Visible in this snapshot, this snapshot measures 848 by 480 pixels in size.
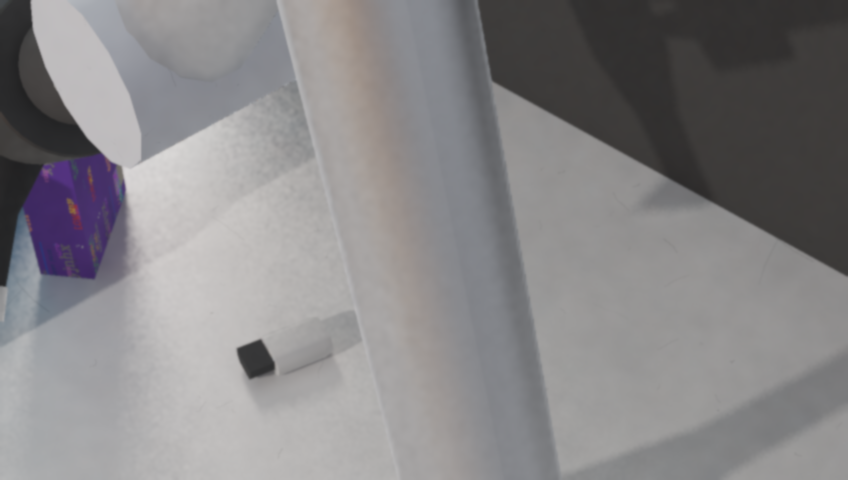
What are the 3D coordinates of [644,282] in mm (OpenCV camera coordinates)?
(148, 29, 1143)

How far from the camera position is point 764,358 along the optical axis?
43.21 inches

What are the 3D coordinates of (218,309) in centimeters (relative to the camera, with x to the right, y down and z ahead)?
(-13.7, 4.6, 113.0)

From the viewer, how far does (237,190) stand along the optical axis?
120.6 cm

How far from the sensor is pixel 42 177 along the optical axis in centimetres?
108.1

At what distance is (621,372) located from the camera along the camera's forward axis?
1.09m

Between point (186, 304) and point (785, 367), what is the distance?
0.40 meters

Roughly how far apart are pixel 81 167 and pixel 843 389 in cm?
50.8

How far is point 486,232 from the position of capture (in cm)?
52.9

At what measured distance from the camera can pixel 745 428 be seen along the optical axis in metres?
1.06

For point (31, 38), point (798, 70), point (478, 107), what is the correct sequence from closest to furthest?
point (478, 107)
point (31, 38)
point (798, 70)

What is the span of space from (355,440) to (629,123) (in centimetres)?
31.7

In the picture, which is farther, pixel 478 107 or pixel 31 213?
pixel 31 213

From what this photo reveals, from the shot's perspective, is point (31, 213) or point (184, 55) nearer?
point (184, 55)

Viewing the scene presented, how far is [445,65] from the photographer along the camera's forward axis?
0.49m

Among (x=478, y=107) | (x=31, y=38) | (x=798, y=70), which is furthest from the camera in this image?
(x=798, y=70)

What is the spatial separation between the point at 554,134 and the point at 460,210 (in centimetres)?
73.2

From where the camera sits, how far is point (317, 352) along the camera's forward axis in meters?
1.09

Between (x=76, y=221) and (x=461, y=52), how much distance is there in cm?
65.8

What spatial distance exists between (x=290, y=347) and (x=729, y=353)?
28.4 centimetres

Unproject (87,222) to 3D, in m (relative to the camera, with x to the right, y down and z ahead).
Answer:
(-0.222, -0.012, 1.120)

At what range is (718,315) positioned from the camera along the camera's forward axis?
1.12 m
